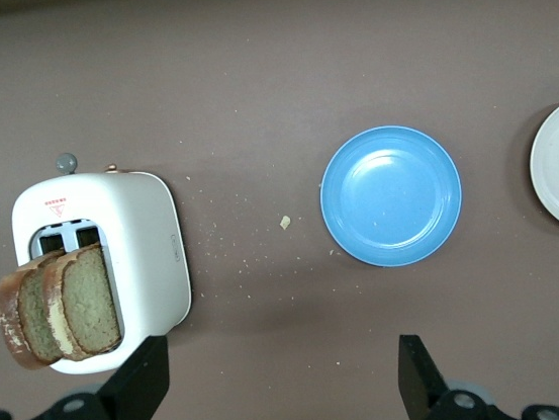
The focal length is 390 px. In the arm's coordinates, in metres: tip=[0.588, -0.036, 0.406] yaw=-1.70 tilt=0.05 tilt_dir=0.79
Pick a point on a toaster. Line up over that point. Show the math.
Toaster: at (116, 208)
Spot straight below the gripper: (314, 220)
Offset right in the picture ≈ -0.212 m
Offset up in the picture ≈ 0.036 m
Picture right, in the arm's axes = (cos(yaw), sin(yaw)) = (cos(-1.70), sin(-1.70)) = (-0.129, -0.992)
Picture up, in the arm's axes = (-sin(yaw), cos(yaw)) = (0.992, -0.129)
Move = offset right * picture right + offset up * picture up = -0.212 * (-0.129, -0.992) + 0.036 * (0.992, -0.129) = (0.063, 0.206) m
Goal = tip + move = (0.588, -0.036) + (0.063, 0.206) = (0.651, 0.170) m
Distance to move = sqrt(0.063^2 + 0.206^2) = 0.215 m
Lined up before the move (within 0.02 m)? 0.215 >= 0.02, so no
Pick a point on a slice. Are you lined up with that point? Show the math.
Slice: at (80, 308)
Spot straight below the gripper: (314, 220)
Offset right in the picture ≈ -0.226 m
Offset up in the picture ≈ -0.057 m
Picture right, in the arm's axes = (cos(yaw), sin(yaw)) = (cos(-1.70), sin(-1.70)) = (-0.129, -0.992)
Picture up, in the arm's axes = (-sin(yaw), cos(yaw)) = (0.992, -0.129)
Move = offset right * picture right + offset up * picture up = -0.226 * (-0.129, -0.992) + (-0.057) * (0.992, -0.129) = (-0.027, 0.232) m
Goal = tip + move = (0.588, -0.036) + (-0.027, 0.232) = (0.561, 0.196) m
Distance to move = sqrt((-0.027)^2 + 0.232^2) = 0.234 m
Lined up (within 0.02 m)? 0.234 >= 0.02, so no
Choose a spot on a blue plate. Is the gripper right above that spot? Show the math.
Blue plate: at (390, 193)
Spot straight below the gripper: (314, 220)
Offset right in the picture ≈ 0.112 m
Offset up in the picture ≈ 0.039 m
Picture right, in the arm's axes = (cos(yaw), sin(yaw)) = (cos(-1.70), sin(-1.70)) = (-0.129, -0.992)
Picture up, in the arm's axes = (-sin(yaw), cos(yaw)) = (0.992, -0.129)
Move = offset right * picture right + offset up * picture up = 0.112 * (-0.129, -0.992) + 0.039 * (0.992, -0.129) = (0.024, -0.116) m
Goal = tip + move = (0.588, -0.036) + (0.024, -0.116) = (0.612, -0.152) m
Distance to move = sqrt(0.024^2 + (-0.116)^2) = 0.118 m
Lined up (within 0.02 m)? 0.118 >= 0.02, so no
